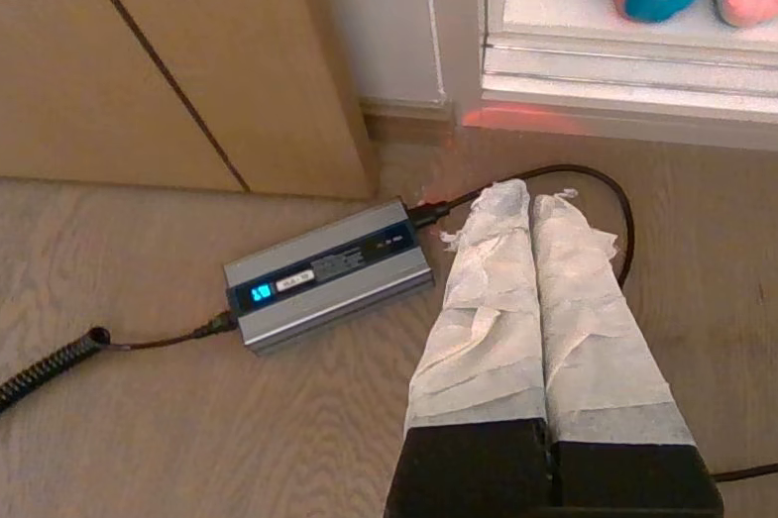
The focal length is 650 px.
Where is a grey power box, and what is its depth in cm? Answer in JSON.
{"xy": [322, 276], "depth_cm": 72.6}
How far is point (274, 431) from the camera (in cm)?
70.6
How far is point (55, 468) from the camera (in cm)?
69.9
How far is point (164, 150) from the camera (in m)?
0.727
